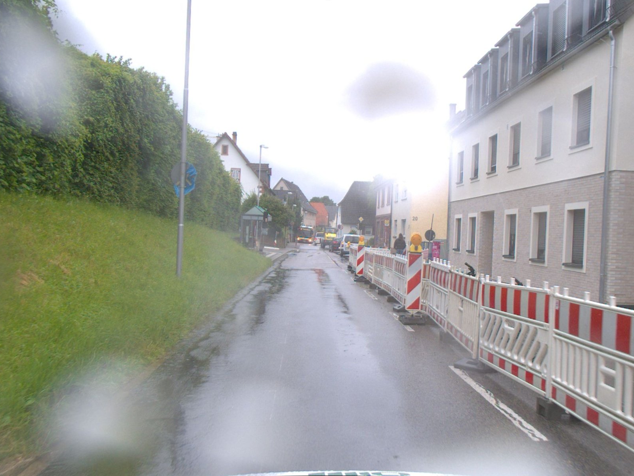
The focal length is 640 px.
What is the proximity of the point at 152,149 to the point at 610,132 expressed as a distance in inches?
545

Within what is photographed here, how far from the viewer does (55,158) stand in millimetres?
14336

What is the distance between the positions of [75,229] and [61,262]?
2.35m

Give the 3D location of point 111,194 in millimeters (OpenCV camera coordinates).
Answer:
(-5975, -1203, 18686)

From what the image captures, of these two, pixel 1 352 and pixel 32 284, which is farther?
pixel 32 284

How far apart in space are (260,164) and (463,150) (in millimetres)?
47648

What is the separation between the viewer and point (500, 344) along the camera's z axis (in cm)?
727

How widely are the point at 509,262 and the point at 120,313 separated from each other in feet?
50.8

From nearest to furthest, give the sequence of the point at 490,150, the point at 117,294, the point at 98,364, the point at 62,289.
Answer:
the point at 98,364 < the point at 62,289 < the point at 117,294 < the point at 490,150

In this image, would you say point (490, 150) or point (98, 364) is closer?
point (98, 364)

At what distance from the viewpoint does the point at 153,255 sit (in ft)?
50.8

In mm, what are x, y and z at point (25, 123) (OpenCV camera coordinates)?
(-5402, -2019, 11901)

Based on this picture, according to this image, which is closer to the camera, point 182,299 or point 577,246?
point 182,299

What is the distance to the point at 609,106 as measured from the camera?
48.1 ft

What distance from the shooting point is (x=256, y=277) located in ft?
77.0

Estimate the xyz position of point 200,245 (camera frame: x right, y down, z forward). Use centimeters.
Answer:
(-413, 26, 2280)

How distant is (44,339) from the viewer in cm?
649

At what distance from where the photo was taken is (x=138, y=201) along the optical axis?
21625 mm

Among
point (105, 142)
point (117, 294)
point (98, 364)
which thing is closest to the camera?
point (98, 364)

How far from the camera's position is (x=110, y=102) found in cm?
1741

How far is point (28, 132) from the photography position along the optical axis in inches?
496

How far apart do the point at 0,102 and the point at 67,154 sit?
11.3 feet

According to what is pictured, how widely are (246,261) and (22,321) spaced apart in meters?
20.6
